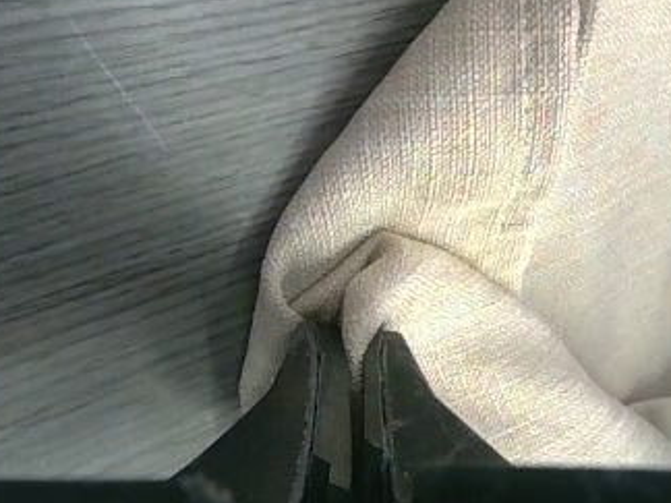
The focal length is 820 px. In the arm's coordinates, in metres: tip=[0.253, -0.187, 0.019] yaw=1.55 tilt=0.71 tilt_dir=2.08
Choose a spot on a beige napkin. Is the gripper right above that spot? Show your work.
Beige napkin: pixel (578, 193)
Spot straight below the gripper: (321, 317)
Offset right in the image ≈ 0.070 m
Offset up in the image ≈ 0.006 m
Image right, in the arm's axes = (cos(yaw), sin(yaw)) = (cos(1.55), sin(1.55)) = (0.021, 1.000)
Image up, in the arm's axes = (-sin(yaw), cos(yaw)) = (-1.000, 0.021)
Move = offset right × image right + offset up × image up = 0.070 × (0.021, 1.000) + 0.006 × (-1.000, 0.021) = (-0.005, 0.070) m
Goal = tip + move = (0.253, -0.187) + (-0.005, 0.070) = (0.248, -0.117) m
Length of the move = √((-0.005)² + 0.070²) = 0.070 m
Lined up (within 0.02 m)? 0.070 ≥ 0.02, so no
